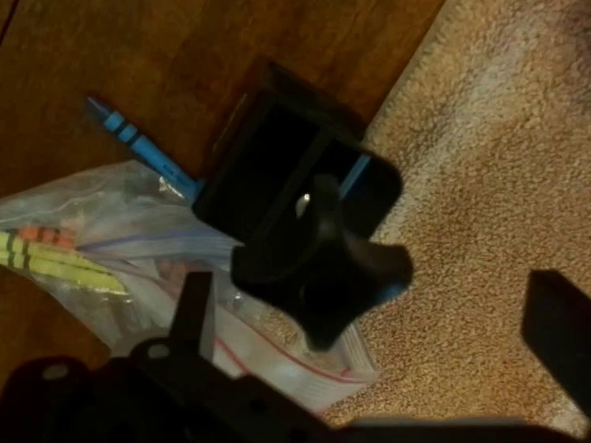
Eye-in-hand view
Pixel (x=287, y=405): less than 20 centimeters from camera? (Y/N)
Y

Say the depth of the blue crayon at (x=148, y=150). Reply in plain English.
From where the picture was taken, the blue crayon at (x=148, y=150) is about 23.3 centimeters away.

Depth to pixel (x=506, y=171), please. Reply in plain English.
Along the camera's viewing axis, pixel (x=506, y=171) is 25.2 centimeters out.

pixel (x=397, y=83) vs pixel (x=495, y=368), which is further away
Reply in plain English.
Comparing how far pixel (x=397, y=83) and pixel (x=495, y=368) are from the camera, the farther is pixel (x=495, y=368).

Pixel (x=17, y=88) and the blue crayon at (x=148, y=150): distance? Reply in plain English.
The distance from pixel (x=17, y=88) to the blue crayon at (x=148, y=150) is 5.7 centimeters.

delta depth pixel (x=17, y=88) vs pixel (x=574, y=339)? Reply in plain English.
Relative to pixel (x=574, y=339), pixel (x=17, y=88) is further back by 8.7 centimeters.

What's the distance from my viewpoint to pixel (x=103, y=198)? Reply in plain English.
The distance between the lens and pixel (x=103, y=198) is 24.3 centimeters.

